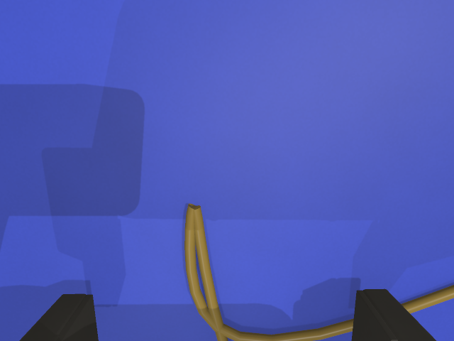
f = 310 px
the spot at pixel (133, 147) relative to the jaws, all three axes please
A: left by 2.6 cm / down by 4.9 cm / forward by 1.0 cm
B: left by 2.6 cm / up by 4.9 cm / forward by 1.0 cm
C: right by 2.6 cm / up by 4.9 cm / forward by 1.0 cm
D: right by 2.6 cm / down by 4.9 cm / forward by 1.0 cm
B
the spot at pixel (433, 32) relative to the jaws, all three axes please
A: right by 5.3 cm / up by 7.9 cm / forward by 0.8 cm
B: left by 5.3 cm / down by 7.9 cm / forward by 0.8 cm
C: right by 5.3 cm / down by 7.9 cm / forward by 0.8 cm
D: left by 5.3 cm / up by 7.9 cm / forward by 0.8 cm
A
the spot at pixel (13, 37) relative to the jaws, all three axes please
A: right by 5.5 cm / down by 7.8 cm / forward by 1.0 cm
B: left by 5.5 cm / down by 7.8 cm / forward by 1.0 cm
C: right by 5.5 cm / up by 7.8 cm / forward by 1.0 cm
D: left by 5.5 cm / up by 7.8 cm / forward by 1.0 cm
D
